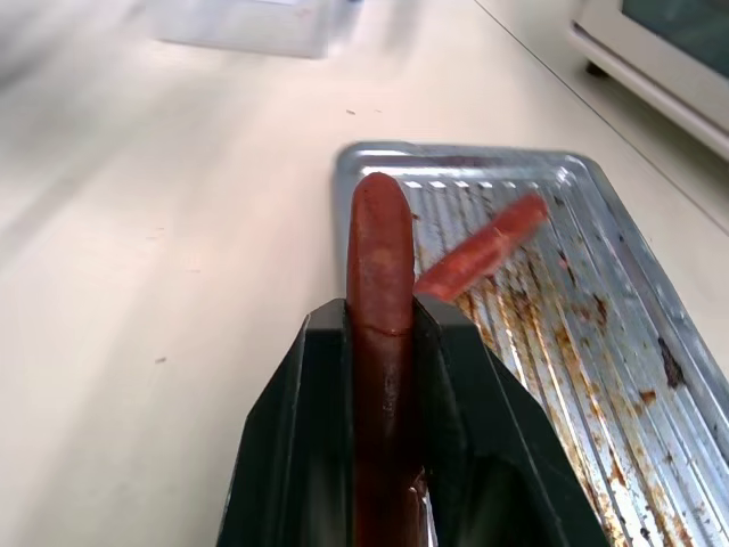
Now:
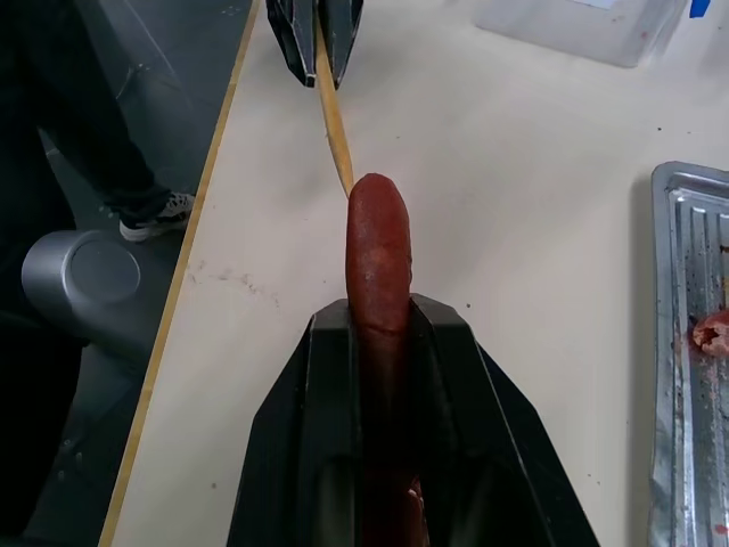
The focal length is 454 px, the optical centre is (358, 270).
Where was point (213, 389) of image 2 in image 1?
out of view
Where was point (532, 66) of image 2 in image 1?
[224, 72]
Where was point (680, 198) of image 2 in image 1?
hidden
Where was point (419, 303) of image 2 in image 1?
on the gripper
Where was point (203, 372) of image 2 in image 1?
out of view
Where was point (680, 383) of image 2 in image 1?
hidden
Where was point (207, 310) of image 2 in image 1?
out of view
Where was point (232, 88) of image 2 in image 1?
out of view
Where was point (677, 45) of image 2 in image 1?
[359, 32]
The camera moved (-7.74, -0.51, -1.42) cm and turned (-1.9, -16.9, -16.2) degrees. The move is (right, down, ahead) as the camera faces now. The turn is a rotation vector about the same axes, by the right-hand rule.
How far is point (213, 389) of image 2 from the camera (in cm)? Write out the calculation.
Match in image 1: out of view, so can't triangulate
Depth by eye ≈ 19.4 cm
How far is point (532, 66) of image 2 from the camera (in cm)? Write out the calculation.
Match in image 1: (224, 72)
Lens distortion: small
Corrected for the turn = (224, 72) rotated by (1.9, 16.9, 16.2) degrees = (420, 48)
Parallax in x = 420 − 532 = -112 px
Pixels from centre = 420 − 358 = 62 px
Depth = (focal length × move right − pixels from centre × move ahead) / parallax = (454 × (-7.74) − 62 × (-1.42)) / (-112) = (-3513.96 − (-88.04)) / (-112) = -3425.92 / (-112) = 30.6 cm
